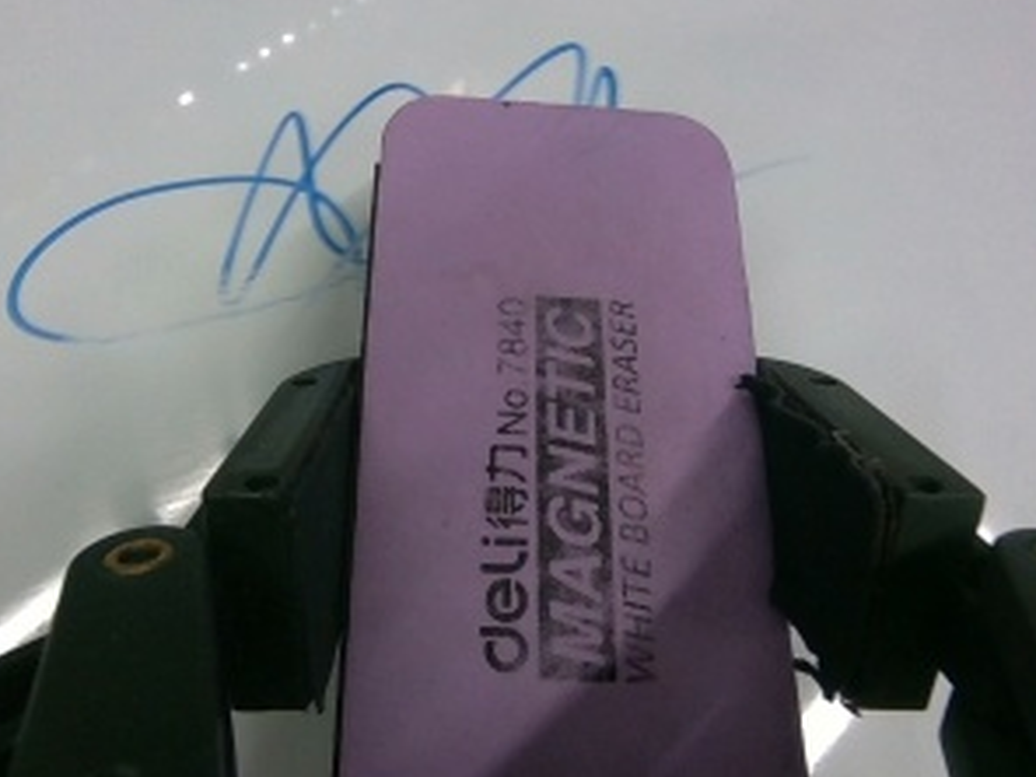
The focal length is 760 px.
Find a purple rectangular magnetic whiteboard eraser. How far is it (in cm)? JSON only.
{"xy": [568, 656], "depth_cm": 7.6}
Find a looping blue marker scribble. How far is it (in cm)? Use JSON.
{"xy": [299, 190], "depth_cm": 13.6}
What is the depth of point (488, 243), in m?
0.091
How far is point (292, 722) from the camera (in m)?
0.103
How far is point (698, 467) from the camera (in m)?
0.084
